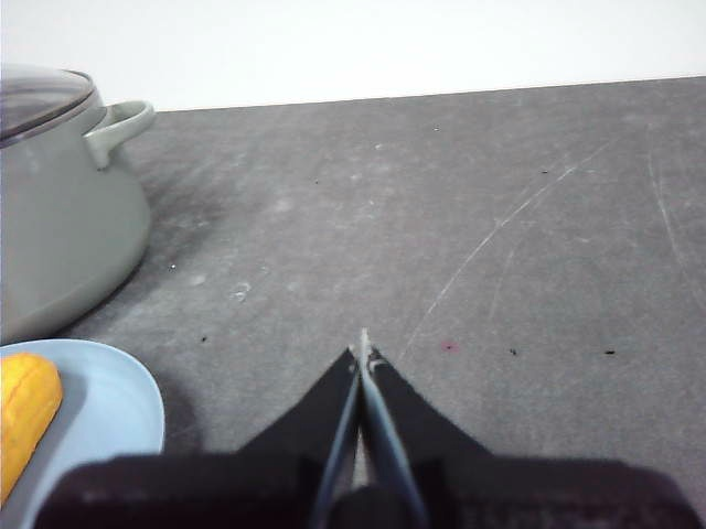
Estimate depth: pixel x=319, y=164. Use cm. Round it. 55 cm.
Camera distance of pixel x=214, y=147? Use cm. Round it. 62 cm.
Give me the range from the camera to pixel x=60, y=216. Use cm. Round it. 30 cm.
Could you estimate how far pixel x=63, y=269 is from the camera? Use cm. Round it. 31 cm.
Is the gap between the camera and pixel x=404, y=169 smaller than 80 cm? Answer yes or no. Yes.
Answer this for the image: pixel x=603, y=82 closer to the camera than pixel x=392, y=212? Answer yes or no. No.
